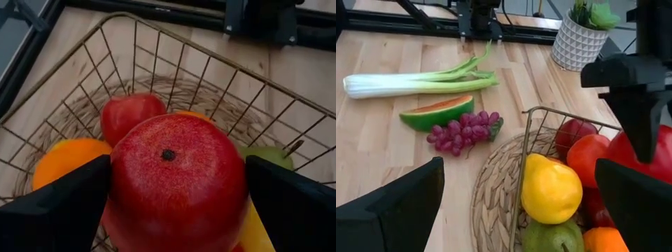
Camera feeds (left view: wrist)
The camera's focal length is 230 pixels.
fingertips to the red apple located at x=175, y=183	0.022 m
